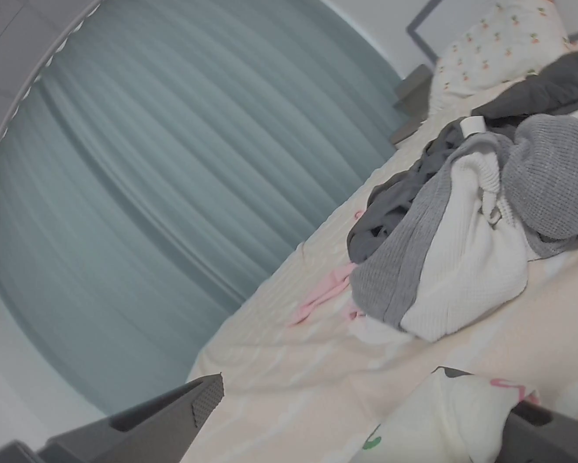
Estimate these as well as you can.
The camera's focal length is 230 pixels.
Prompt: Can you tell if the point at column 421, row 367 is closer to the camera than the point at column 398, row 59?
Response: Yes.

Prompt: The point at column 478, row 238 is it farther from camera than the point at column 205, row 165?
Response: No.

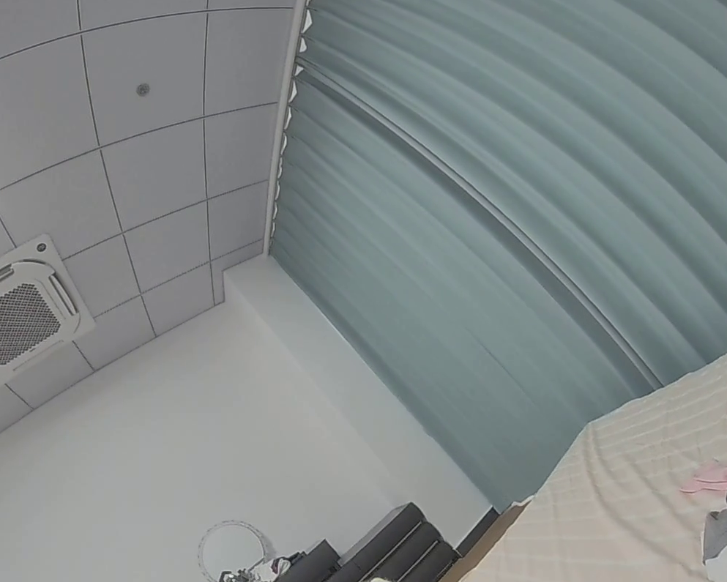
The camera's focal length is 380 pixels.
Prompt: Can you tell if the point at column 97, row 246 is closer to the camera than the point at column 366, row 411?
Response: Yes.

Prompt: The point at column 311, row 443 is it farther from camera than the point at column 474, row 127?
Response: Yes.

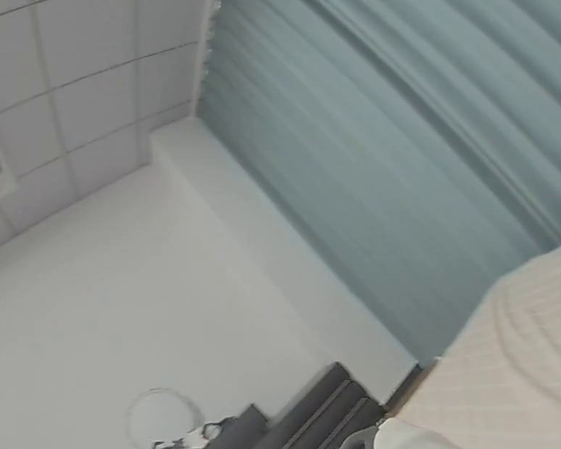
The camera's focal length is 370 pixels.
Prompt: Can you tell if the point at column 247, row 3 is closer to the camera than the point at column 288, row 194?
Response: Yes.

Prompt: The point at column 296, row 59 is it farther from camera than the point at column 98, row 241?
Response: No.

